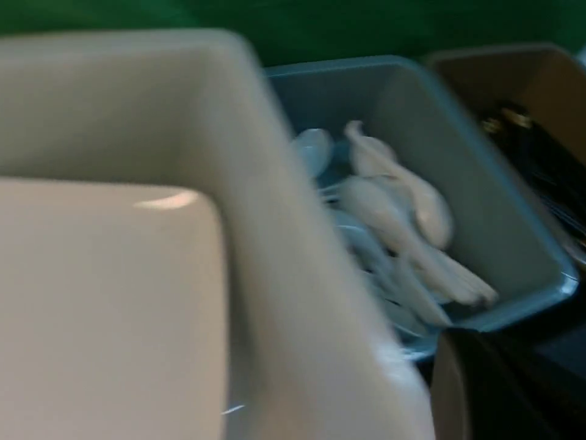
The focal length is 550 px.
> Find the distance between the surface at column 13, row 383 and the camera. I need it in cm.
35.0
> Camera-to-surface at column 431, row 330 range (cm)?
45.8
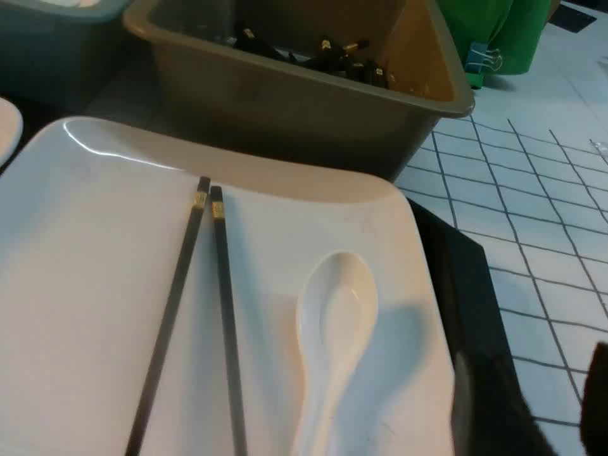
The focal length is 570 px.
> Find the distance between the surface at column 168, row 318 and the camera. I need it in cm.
28.0
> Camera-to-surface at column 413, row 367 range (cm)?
28.1
